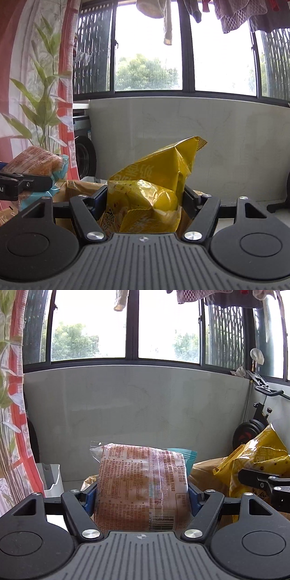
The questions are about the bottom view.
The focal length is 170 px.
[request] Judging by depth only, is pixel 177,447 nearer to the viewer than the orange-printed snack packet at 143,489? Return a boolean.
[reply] false
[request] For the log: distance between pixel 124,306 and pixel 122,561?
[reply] 129.1 centimetres
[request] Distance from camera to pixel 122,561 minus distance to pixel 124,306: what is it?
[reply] -89.6 centimetres
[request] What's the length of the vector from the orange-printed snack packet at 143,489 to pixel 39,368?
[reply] 147.7 centimetres
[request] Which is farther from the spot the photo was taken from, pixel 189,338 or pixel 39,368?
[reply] pixel 189,338
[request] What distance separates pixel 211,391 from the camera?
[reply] 159.2 centimetres
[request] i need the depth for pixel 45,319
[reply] 108.4 centimetres
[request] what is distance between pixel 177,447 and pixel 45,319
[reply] 175.1 centimetres
